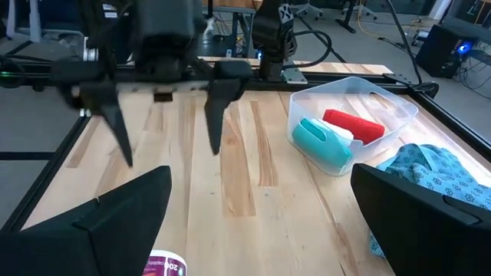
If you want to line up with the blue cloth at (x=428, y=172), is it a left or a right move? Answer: Right, judging by the image.
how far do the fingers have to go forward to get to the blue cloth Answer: About 154 mm.
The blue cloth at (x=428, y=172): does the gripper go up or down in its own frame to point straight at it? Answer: The gripper should go down.
